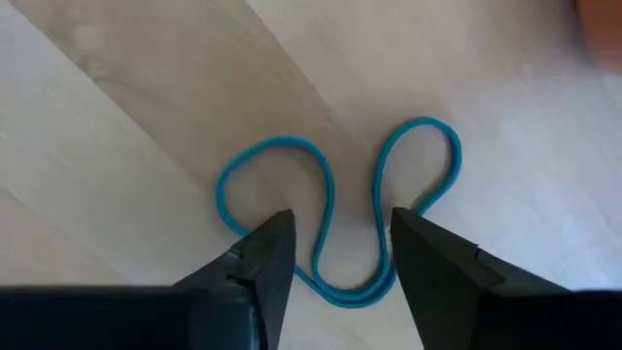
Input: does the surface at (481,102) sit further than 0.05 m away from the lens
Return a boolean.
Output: True
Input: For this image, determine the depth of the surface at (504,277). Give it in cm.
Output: 6.2 cm
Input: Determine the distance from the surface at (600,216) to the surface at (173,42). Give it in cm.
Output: 15.1 cm
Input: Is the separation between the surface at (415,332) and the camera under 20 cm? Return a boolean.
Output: True
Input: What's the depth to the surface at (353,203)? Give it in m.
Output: 0.101 m
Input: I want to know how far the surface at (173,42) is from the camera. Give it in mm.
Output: 82 mm
